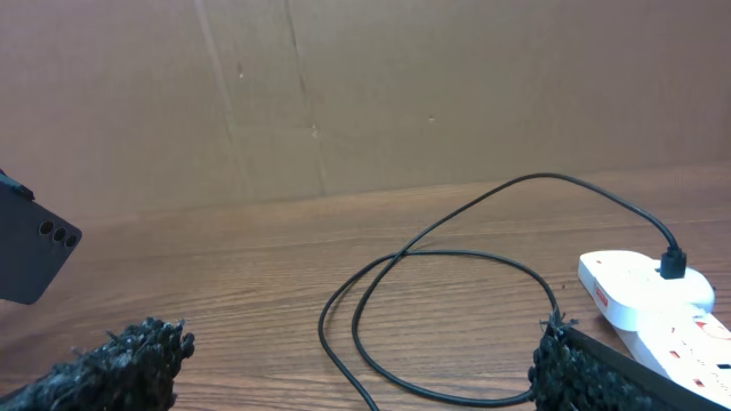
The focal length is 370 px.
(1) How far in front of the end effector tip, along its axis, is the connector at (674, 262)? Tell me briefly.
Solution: 15.3 centimeters in the pointing direction.
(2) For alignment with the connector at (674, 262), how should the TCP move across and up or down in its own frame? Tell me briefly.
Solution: It's 22.4 centimeters right and 7.7 centimeters down.
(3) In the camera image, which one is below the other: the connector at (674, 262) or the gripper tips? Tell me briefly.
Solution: The gripper tips appear below the connector at (674, 262) in the camera image.
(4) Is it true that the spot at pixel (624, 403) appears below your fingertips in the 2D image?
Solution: Yes.
